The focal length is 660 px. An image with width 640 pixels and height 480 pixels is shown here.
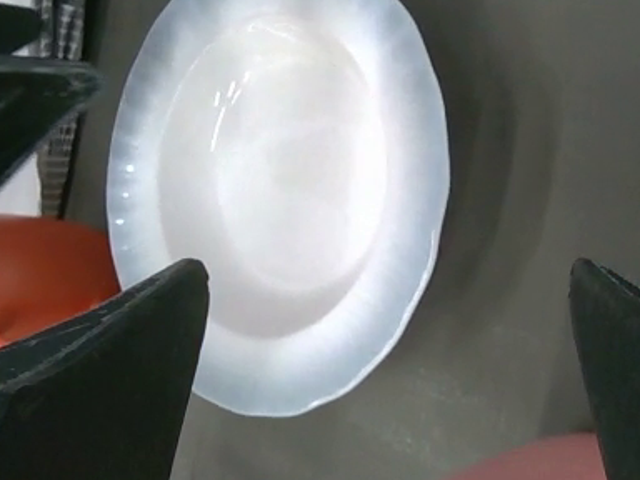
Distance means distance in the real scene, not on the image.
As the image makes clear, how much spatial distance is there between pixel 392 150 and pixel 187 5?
145mm

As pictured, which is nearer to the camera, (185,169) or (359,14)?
(359,14)

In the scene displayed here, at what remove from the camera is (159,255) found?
35.0cm

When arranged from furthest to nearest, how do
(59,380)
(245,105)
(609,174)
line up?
(245,105), (609,174), (59,380)

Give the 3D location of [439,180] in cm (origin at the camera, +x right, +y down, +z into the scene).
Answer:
(4.4, -2.2, 23.8)

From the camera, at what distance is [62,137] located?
1.496 ft

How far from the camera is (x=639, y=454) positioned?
4.14 inches

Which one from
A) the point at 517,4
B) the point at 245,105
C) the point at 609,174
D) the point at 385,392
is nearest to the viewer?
the point at 609,174

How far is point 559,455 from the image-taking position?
0.19 meters

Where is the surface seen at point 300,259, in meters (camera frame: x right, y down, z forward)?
(-0.008, 0.009, 0.316)

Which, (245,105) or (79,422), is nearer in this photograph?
(79,422)

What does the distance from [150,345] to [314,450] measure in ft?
0.72

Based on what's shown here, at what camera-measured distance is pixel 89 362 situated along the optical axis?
0.10m

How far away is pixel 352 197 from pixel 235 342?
88 mm

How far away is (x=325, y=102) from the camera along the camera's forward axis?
0.30 m

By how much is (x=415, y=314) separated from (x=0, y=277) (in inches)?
8.69

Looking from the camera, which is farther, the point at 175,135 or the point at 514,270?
the point at 175,135

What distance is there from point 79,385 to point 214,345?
229mm

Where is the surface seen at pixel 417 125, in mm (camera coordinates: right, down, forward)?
(37, -44, 245)

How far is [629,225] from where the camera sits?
221 mm

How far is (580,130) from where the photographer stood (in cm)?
23.1

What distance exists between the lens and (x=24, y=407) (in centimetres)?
8.3

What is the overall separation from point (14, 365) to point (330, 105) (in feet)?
0.75
